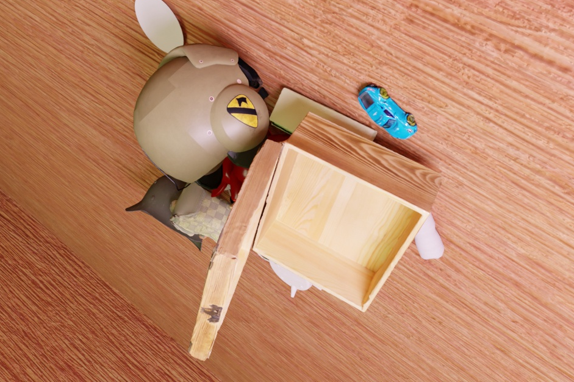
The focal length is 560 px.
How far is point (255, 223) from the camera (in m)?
1.362
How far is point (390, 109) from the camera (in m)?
0.845
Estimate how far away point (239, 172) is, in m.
1.055
